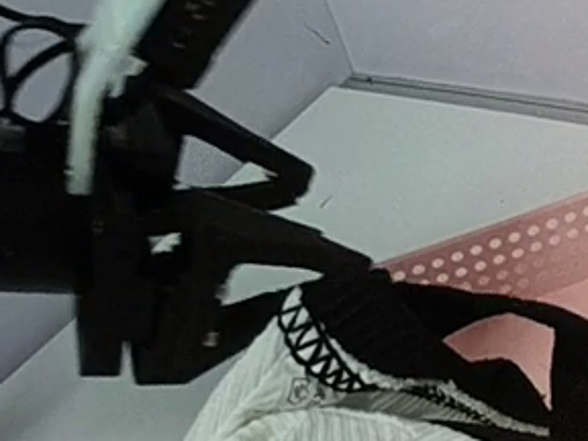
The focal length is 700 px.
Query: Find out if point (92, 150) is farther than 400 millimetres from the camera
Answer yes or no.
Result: No
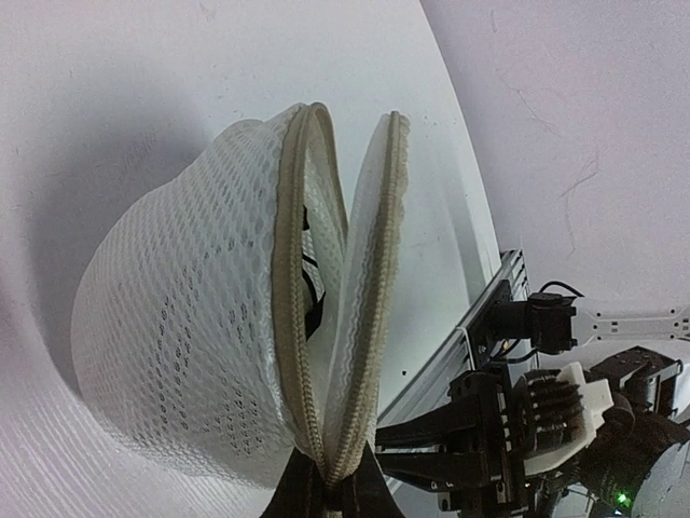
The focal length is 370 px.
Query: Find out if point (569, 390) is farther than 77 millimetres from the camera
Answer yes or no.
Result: Yes
